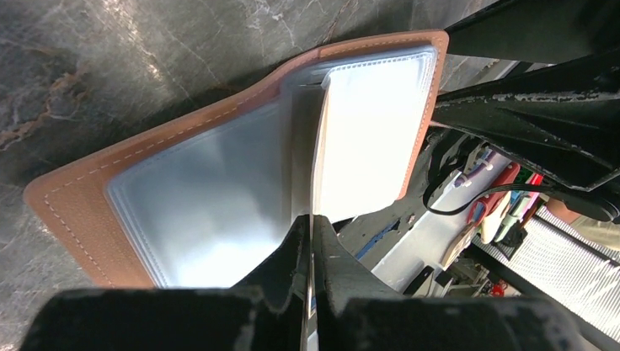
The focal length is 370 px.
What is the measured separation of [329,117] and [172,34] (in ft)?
0.23

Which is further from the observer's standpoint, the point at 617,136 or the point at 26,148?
the point at 617,136

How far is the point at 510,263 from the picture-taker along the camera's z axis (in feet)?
12.19

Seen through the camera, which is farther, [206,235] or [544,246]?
[544,246]

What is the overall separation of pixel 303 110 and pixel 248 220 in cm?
5.1

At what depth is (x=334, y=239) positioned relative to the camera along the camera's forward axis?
0.372 feet

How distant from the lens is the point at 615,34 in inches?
6.02

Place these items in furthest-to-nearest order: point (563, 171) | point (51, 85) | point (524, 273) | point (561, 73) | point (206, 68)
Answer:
point (524, 273), point (563, 171), point (561, 73), point (206, 68), point (51, 85)

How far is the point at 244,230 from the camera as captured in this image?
6.07 inches

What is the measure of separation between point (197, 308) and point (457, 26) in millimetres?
188

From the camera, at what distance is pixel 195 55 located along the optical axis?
0.338 ft

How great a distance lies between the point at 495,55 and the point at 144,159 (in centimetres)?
17.2

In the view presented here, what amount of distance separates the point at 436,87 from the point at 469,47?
39 mm

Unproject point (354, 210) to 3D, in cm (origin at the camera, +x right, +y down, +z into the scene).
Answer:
(2.4, 1.9, 20.0)

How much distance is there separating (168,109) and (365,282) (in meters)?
0.07

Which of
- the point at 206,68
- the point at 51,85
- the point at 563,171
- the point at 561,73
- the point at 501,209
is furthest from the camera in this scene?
the point at 501,209

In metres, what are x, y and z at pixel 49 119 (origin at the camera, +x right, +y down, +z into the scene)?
(-0.061, -0.013, 0.086)

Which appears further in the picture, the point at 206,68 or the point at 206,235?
the point at 206,235

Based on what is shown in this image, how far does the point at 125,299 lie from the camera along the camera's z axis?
33 millimetres

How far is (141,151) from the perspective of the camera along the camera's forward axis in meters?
0.10

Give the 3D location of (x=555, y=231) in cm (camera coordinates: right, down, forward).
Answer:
(258.9, 59.4, 376.0)

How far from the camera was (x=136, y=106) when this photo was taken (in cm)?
9.9

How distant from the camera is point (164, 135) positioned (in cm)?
10.7
